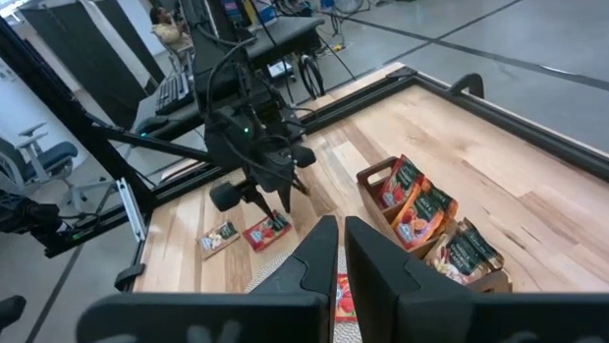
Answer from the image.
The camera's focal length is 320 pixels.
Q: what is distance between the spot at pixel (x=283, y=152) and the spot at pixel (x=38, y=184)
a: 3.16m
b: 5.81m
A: a
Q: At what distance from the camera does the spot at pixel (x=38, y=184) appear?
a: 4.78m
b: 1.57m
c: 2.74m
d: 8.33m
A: c
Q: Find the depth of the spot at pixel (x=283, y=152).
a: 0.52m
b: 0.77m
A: a
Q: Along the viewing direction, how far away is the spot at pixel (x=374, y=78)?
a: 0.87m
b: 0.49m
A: a
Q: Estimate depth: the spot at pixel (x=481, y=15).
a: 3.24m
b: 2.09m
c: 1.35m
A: a
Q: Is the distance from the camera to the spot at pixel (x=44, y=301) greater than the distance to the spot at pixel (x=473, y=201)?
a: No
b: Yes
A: b
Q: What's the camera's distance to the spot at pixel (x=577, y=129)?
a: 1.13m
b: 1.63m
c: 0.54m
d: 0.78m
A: b
